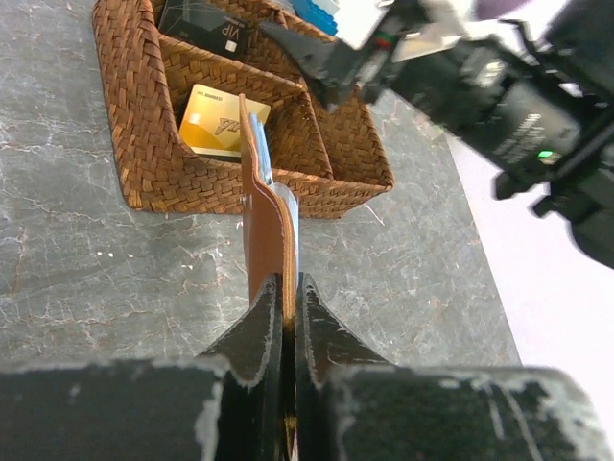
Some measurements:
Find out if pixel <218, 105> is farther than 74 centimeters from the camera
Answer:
No
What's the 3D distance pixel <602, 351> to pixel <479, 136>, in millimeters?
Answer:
~636 millimeters
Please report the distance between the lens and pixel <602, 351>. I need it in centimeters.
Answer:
~68.4 centimeters
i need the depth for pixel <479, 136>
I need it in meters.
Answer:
~0.245 meters
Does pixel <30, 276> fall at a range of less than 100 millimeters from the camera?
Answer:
No
